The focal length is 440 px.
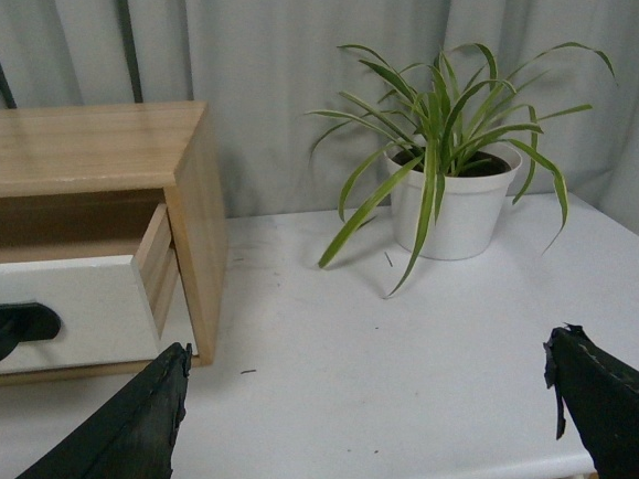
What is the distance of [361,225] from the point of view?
0.71 meters

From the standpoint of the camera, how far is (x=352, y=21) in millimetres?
589

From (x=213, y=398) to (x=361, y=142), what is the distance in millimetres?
437

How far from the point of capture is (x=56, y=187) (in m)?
0.34

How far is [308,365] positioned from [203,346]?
0.11 m

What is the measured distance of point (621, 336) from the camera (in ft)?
1.58

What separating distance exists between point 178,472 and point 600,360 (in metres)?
0.36

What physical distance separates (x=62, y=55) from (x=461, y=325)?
606mm

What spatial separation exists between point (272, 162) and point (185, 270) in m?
0.34

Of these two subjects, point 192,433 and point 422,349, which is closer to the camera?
point 192,433

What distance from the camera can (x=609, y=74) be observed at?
655 millimetres

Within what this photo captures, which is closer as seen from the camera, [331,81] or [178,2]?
[178,2]

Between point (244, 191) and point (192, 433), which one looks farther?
point (244, 191)

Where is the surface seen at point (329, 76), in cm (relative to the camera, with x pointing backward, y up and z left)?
(-62.3, 23.0, -1.4)

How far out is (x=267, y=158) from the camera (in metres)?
0.68

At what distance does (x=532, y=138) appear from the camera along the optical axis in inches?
24.84

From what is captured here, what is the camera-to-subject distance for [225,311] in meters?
0.53

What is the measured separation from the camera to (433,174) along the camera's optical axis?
0.52 meters

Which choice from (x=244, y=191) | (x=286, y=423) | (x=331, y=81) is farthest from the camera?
(x=244, y=191)

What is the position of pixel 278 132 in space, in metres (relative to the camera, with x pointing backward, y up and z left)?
(-0.659, 0.159, 0.061)

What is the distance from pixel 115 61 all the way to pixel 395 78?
373 mm

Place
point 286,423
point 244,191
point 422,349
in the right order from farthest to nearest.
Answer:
1. point 244,191
2. point 422,349
3. point 286,423

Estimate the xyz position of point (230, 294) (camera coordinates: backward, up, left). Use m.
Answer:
(-0.562, -0.070, 0.115)
